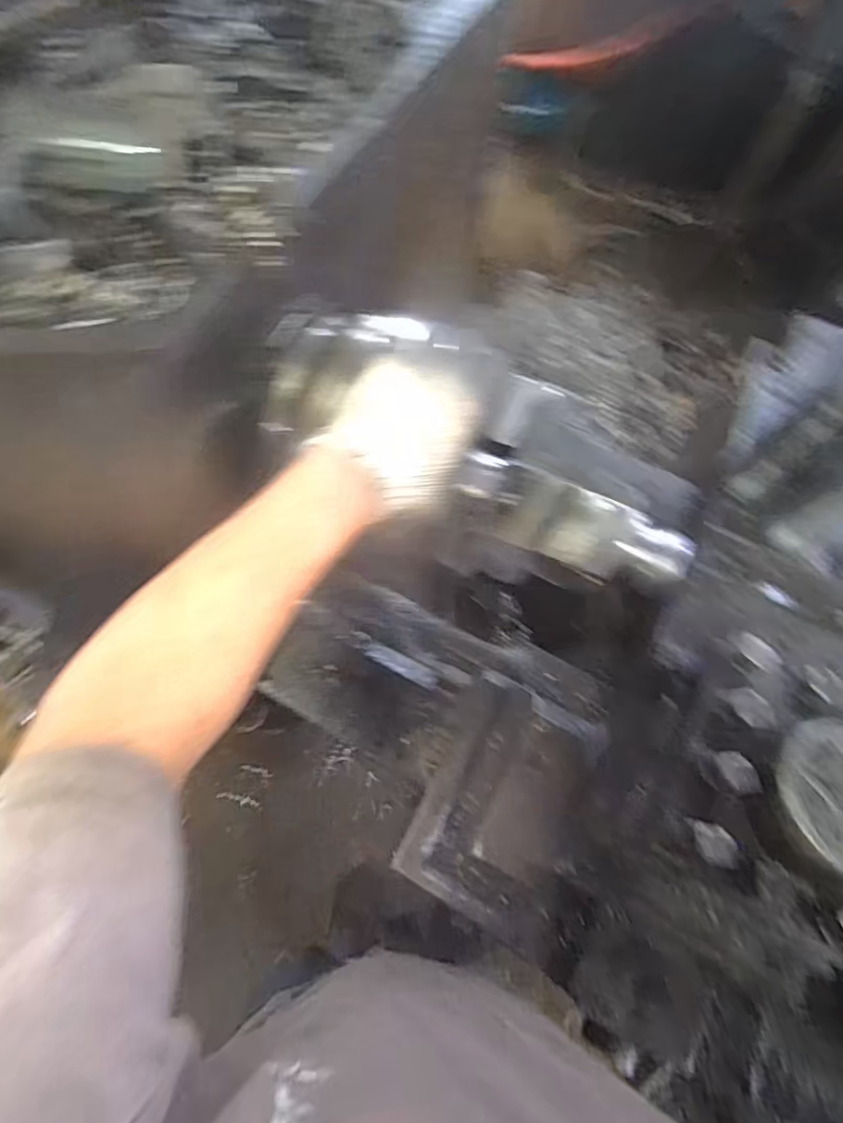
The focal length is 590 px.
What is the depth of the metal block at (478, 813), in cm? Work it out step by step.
Edges: (540, 701), (452, 910)
Actual span ≈ 20.9 cm
Span in pixels = √((540 - 452)² + (910 - 701)²) = 227 px
Depth = focal length · actual span / span in pixels = 590 · 20.9 / 227 = 54.3 cm
